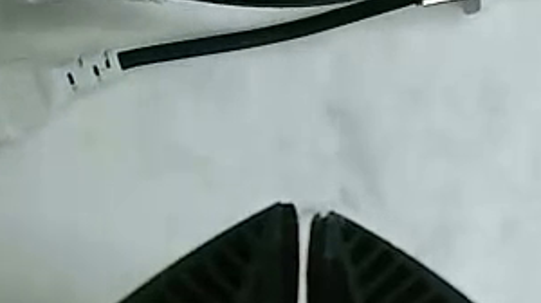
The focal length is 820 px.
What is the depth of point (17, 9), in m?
0.240
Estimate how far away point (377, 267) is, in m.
0.121
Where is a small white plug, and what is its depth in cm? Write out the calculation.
Location: (22, 91)
Opposite edges: (25, 61), (32, 131)
Apparent size = sqrt((32 - 25)^2 + (131 - 61)^2) = 70 px
Physical size: about 2.1 cm
Depth = focal length * physical size / apparent size = 820 * 2.1 / 70 = 24.6 cm
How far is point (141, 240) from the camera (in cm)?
24.3
